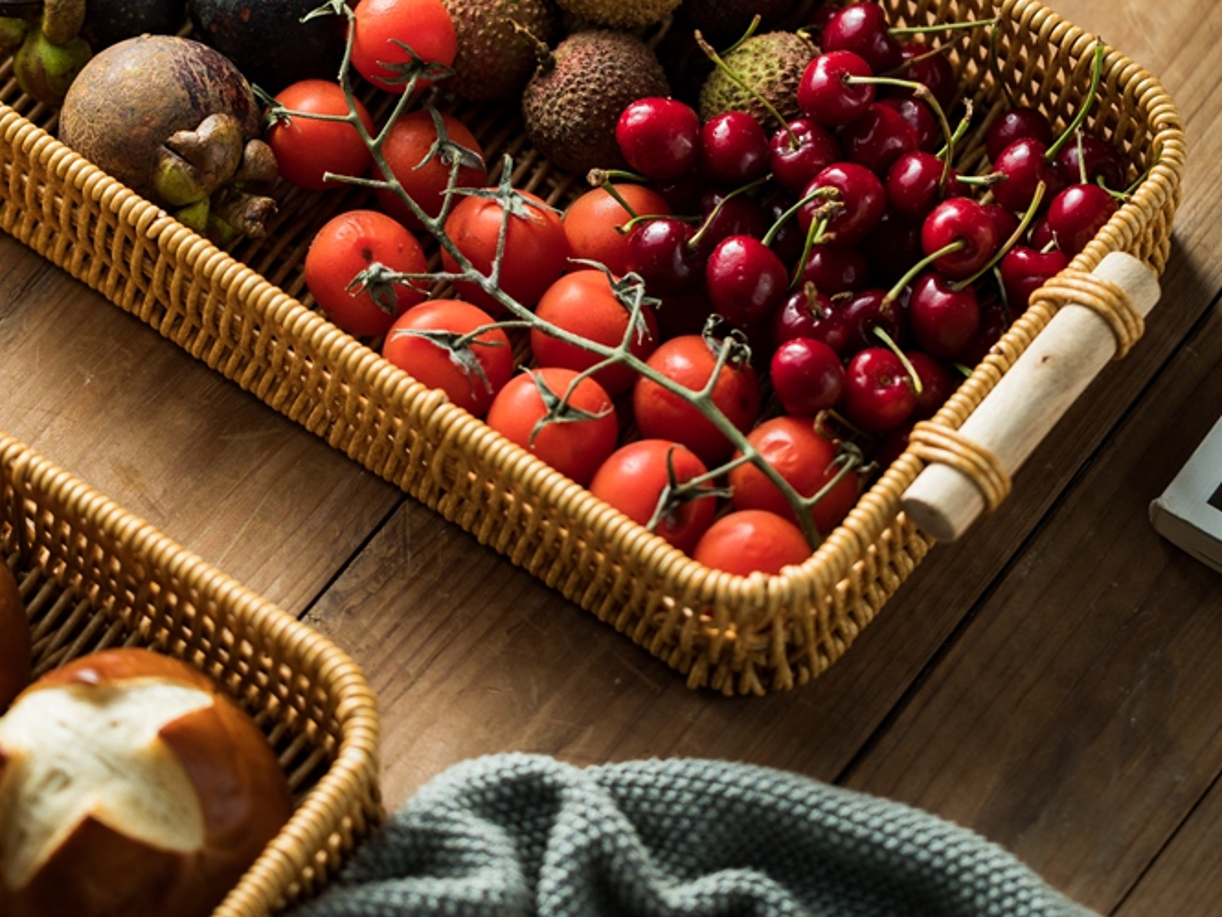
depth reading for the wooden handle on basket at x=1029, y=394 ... 773 millimetres
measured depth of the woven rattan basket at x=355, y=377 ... 793 millimetres
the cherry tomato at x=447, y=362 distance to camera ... 806 millimetres
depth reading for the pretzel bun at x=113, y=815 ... 711 millimetres
